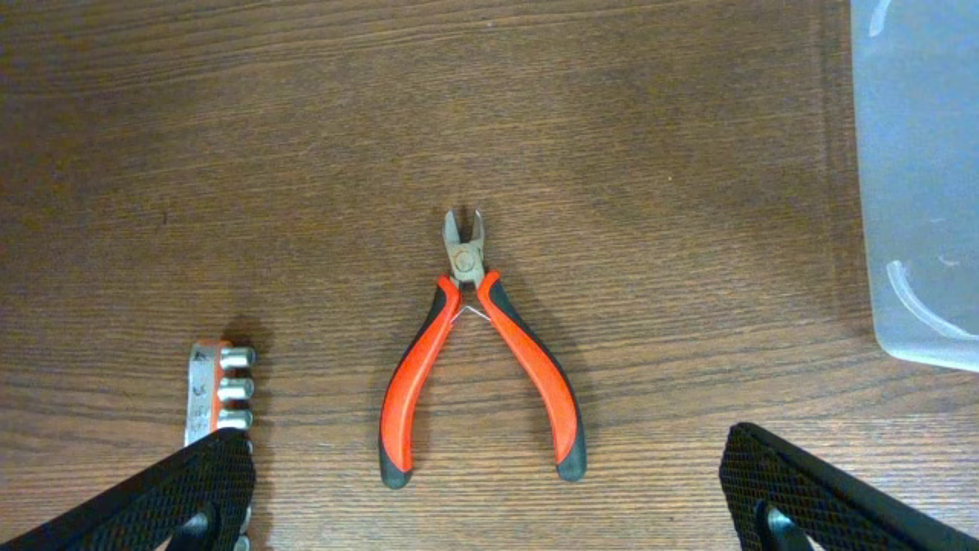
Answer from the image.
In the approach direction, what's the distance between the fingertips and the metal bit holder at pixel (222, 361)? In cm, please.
About 9.2 centimetres.

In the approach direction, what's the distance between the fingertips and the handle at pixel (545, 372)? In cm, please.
About 7.6 centimetres.

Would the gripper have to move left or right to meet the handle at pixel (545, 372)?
Right.

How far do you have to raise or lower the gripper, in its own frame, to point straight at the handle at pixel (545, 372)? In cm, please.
Down: 3.8 centimetres.

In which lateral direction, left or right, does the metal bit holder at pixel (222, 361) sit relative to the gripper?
Left.

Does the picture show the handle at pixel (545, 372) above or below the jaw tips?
Above.

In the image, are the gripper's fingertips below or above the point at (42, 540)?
Above.

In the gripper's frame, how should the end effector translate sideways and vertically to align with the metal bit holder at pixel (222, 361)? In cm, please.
Left: 10.7 centimetres, down: 4.5 centimetres.

